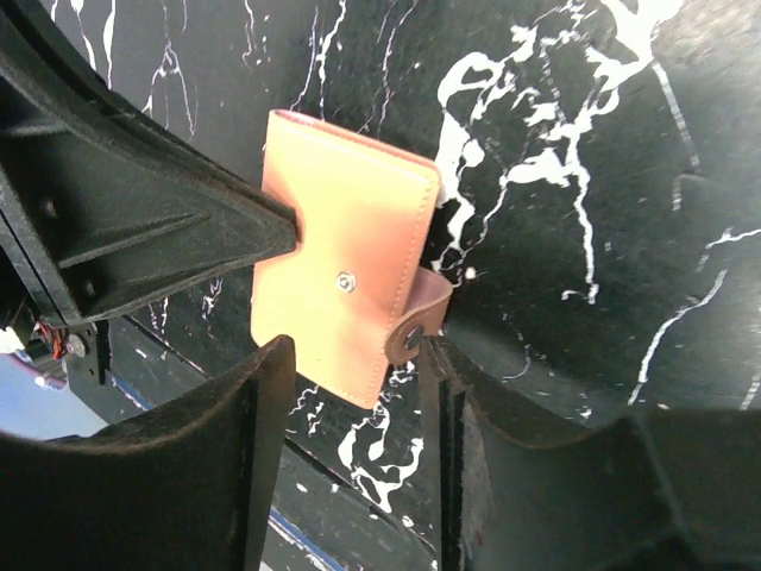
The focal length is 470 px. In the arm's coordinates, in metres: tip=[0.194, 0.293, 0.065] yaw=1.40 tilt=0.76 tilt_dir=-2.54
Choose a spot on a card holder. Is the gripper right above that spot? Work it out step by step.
Card holder: pixel (354, 302)
Going straight down, the gripper lands at: (403, 311)
Error right in the image: about -0.020 m
Error up in the image: about -0.001 m
Image right, in the arm's axes = (cos(yaw), sin(yaw)) = (cos(1.40), sin(1.40)) = (0.170, 0.985)
Image up, in the arm's axes = (-sin(yaw), cos(yaw)) = (-0.985, 0.170)
Move = error right * image right + error up * image up = -0.020 * (0.170, 0.985) + (-0.001) * (-0.985, 0.170) = (-0.002, -0.020) m
New position = tip + move = (0.194, 0.293) + (-0.002, -0.020) = (0.192, 0.273) m
Distance to move = sqrt((-0.002)^2 + (-0.020)^2) = 0.02010 m
Lined up (within 0.02 m)? 0.02010 >= 0.02, so no
